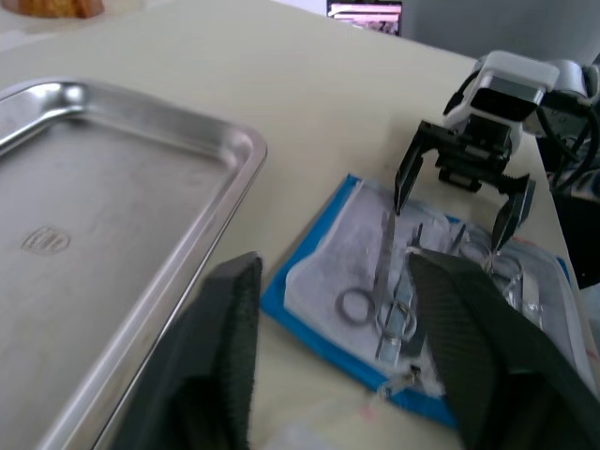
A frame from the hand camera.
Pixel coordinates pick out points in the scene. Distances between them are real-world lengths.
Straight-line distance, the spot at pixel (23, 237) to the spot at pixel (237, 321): 24 centimeters.
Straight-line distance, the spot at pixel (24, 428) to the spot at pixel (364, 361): 16 centimeters.
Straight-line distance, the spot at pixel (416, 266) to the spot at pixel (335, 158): 26 centimeters.
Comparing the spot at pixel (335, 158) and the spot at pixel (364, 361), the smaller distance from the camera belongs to the spot at pixel (364, 361).
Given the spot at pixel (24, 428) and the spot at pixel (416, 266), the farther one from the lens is the spot at pixel (24, 428).
